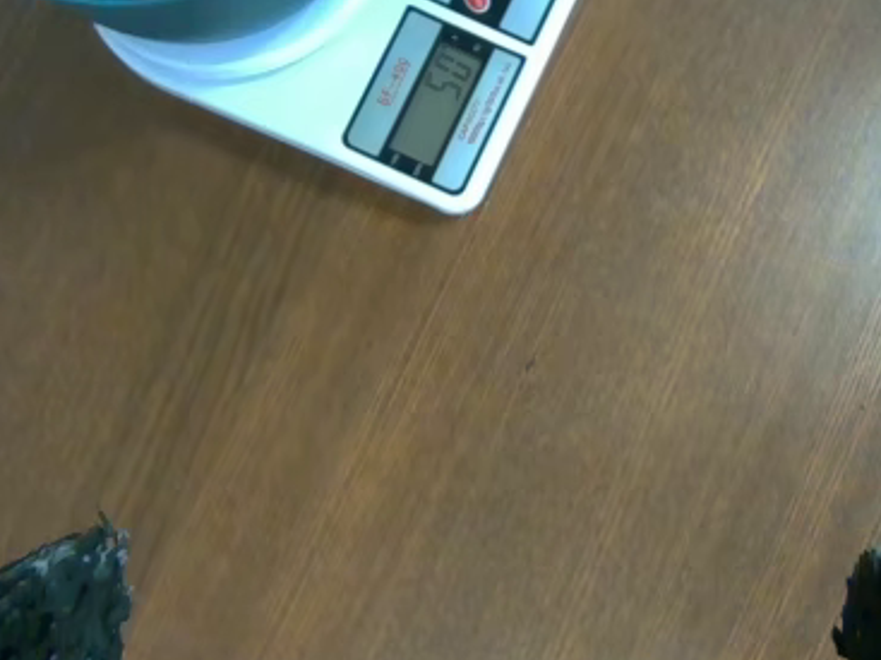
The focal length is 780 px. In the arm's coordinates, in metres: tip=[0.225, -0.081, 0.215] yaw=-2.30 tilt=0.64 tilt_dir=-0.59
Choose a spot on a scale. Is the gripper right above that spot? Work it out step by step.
Scale: pixel (387, 80)
Where the gripper would land: (555, 487)
Error right in the picture ~ -0.068 m
Error up in the picture ~ 0.170 m
Picture right, in the arm's axes = (cos(yaw), sin(yaw)) = (cos(-2.30), sin(-2.30)) = (-0.666, -0.746)
Picture up, in the arm's axes = (-sin(yaw), cos(yaw)) = (0.746, -0.666)
Move = error right * picture right + error up * picture up = -0.068 * (-0.666, -0.746) + 0.170 * (0.746, -0.666) = (0.172, -0.062) m
New position = tip + move = (0.225, -0.081) + (0.172, -0.062) = (0.397, -0.143) m
Distance to move = sqrt(0.172**2 + (-0.062)**2) = 0.183 m
Lined up (within 0.02 m)? 0.183 >= 0.02, so no
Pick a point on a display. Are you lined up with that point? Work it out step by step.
Display: pixel (452, 75)
Where the gripper would land: (555, 487)
Error right in the picture ~ -0.041 m
Error up in the picture ~ 0.172 m
Picture right, in the arm's axes = (cos(yaw), sin(yaw)) = (cos(-2.30), sin(-2.30)) = (-0.666, -0.746)
Picture up, in the arm's axes = (-sin(yaw), cos(yaw)) = (0.746, -0.666)
Move = error right * picture right + error up * picture up = -0.041 * (-0.666, -0.746) + 0.172 * (0.746, -0.666) = (0.156, -0.084) m
New position = tip + move = (0.225, -0.081) + (0.156, -0.084) = (0.381, -0.165) m
Distance to move = sqrt(0.156**2 + (-0.084)**2) = 0.177 m
Lined up (within 0.02 m)? 0.177 >= 0.02, so no
